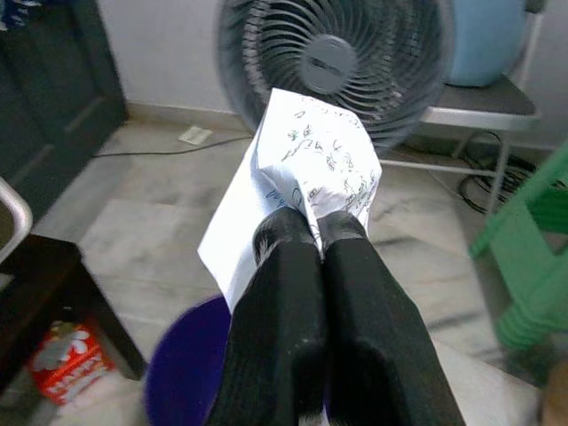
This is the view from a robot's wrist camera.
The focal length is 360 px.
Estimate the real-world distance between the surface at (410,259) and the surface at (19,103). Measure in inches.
44.4 in.
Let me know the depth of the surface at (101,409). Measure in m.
0.743 m.
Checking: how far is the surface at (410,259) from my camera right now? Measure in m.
1.004 m.
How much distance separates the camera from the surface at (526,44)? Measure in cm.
98.4 cm.
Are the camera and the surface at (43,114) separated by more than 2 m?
No.
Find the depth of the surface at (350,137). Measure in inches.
4.5 in.
